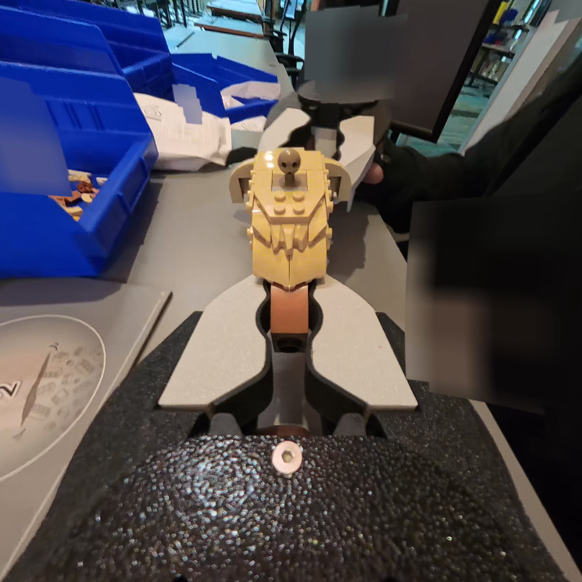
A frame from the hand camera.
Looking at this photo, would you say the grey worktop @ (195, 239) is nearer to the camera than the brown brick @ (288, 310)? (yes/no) No.
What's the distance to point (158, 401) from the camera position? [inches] 2.5 in.
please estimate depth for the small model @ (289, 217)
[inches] 3.9 in.
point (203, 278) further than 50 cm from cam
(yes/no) No.
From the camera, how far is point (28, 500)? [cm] 12.2 cm.
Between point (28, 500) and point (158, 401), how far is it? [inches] 5.4 in.
